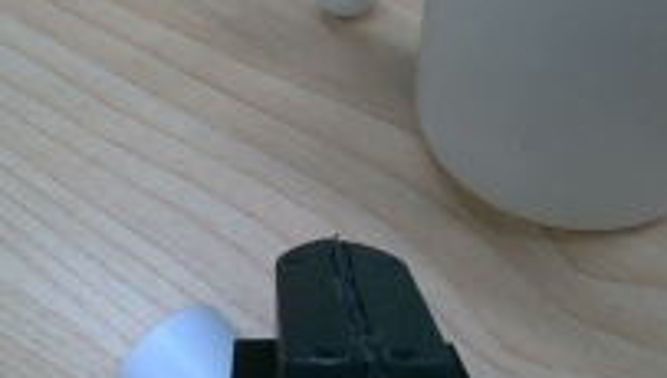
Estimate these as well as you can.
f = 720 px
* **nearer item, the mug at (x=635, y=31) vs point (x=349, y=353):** point (x=349, y=353)
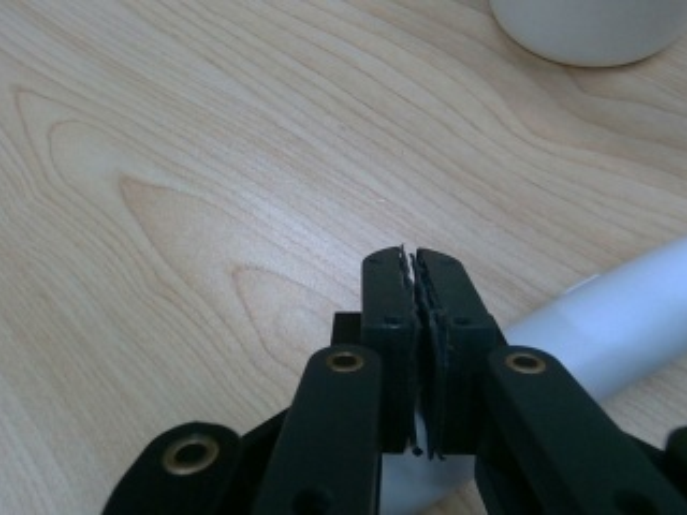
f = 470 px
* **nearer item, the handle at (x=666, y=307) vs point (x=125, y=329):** the handle at (x=666, y=307)
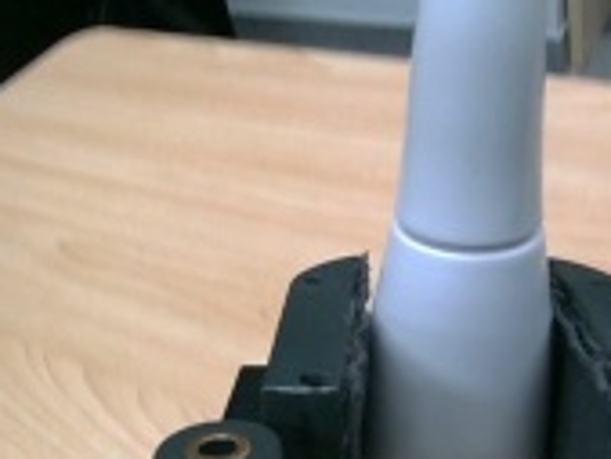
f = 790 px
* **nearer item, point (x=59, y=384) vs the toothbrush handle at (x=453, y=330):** the toothbrush handle at (x=453, y=330)
